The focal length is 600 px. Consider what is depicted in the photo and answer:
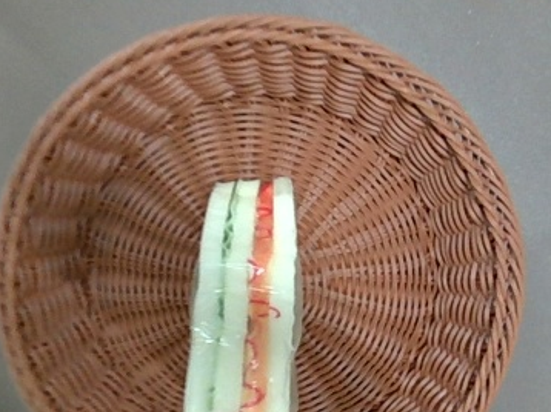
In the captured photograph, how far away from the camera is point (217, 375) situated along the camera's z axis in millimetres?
266

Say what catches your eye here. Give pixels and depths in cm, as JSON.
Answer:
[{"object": "basket", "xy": [416, 189], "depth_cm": 36.2}, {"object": "sandwich", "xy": [243, 342], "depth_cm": 27.7}]

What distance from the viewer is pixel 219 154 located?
36.3 centimetres

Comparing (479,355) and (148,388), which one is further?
(148,388)

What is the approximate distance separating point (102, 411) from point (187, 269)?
0.100m

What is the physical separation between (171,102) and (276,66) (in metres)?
0.064

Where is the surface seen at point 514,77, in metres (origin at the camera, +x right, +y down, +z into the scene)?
(0.146, -0.078, 0.365)

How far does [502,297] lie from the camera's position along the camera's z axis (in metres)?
0.314

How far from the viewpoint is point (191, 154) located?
1.194 ft

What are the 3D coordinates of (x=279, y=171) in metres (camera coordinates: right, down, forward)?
(0.002, -0.020, 0.359)

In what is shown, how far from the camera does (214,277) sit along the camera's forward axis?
29.7 centimetres

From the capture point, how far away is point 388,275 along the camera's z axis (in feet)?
1.178

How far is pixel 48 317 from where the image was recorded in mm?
352

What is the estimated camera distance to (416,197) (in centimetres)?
36.1

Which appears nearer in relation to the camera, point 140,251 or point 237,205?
point 237,205

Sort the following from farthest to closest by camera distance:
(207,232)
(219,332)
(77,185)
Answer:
(77,185), (207,232), (219,332)

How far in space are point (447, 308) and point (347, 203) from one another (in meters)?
0.088

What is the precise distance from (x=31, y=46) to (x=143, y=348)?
0.197 meters
